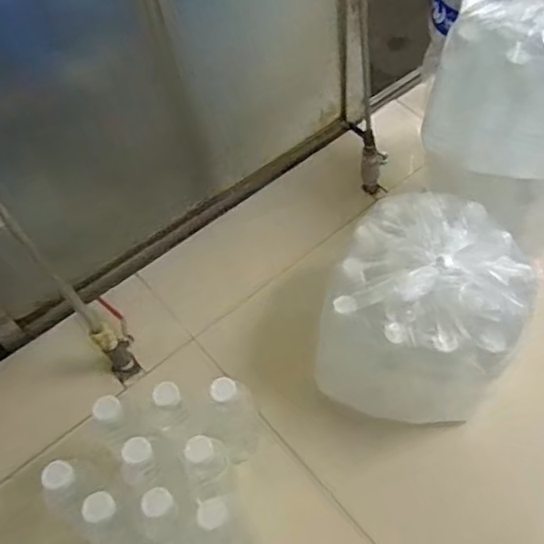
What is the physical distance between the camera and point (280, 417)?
78.5 cm

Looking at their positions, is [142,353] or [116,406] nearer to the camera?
[116,406]

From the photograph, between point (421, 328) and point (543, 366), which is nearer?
point (421, 328)

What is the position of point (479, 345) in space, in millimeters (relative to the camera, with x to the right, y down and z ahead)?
(228, 80, 614)

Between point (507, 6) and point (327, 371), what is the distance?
497mm

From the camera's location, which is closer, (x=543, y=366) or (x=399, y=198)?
(x=399, y=198)

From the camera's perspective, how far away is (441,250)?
66.4cm

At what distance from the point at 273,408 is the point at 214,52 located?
0.540 m

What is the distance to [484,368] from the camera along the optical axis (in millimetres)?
621

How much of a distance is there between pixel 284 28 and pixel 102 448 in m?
0.678

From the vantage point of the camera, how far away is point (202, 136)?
0.941m

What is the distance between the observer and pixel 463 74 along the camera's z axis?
685mm

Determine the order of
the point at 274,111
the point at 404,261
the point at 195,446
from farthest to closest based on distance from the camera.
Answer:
the point at 274,111 → the point at 404,261 → the point at 195,446

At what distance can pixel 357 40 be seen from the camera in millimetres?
970

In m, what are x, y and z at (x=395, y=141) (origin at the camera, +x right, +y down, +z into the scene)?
(0.246, -0.259, 1.109)

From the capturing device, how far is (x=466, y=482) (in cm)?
89.6

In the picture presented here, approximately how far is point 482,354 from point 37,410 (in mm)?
617

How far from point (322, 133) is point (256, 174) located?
0.151 meters

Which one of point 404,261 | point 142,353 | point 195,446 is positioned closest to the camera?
point 195,446

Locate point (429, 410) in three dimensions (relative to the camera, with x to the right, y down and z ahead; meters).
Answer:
(0.203, 0.177, 0.727)

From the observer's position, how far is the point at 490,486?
35.33 inches

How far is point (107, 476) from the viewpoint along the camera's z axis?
0.679 meters

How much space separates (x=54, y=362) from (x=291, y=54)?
613 mm
